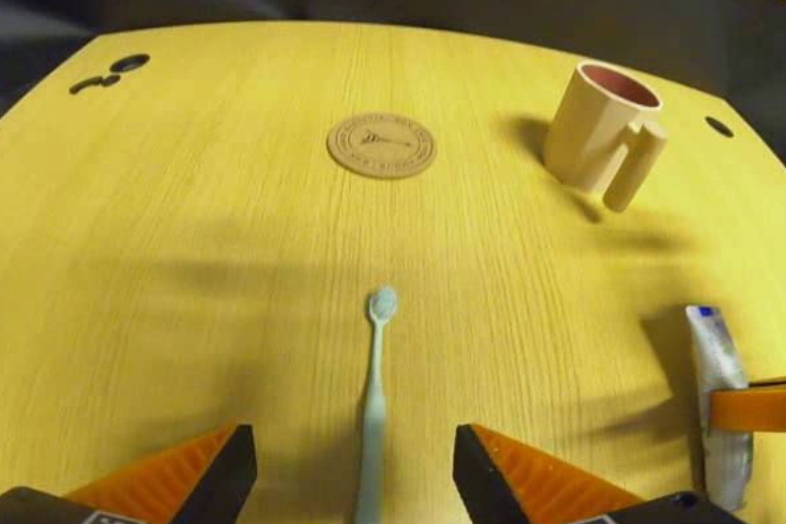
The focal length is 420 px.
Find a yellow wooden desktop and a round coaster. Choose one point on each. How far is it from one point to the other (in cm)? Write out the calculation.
Yellow wooden desktop: at (152, 264), depth: about 24.5 cm
Round coaster: at (381, 145), depth: about 34.4 cm
Gap across the image: about 18.5 cm
Depth gap = 34.4 - 24.5 = 9.9 cm
Distance = sqrt(gap across the image^2 + depth gap^2) = sqrt(18.5^2 + 9.9^2) = 21.0 cm
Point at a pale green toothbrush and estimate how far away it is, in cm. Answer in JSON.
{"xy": [368, 436], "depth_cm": 18.5}
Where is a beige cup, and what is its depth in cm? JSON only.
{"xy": [598, 135], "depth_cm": 27.9}
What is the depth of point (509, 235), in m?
0.29
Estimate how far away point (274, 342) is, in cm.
21.9
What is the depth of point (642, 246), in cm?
29.2
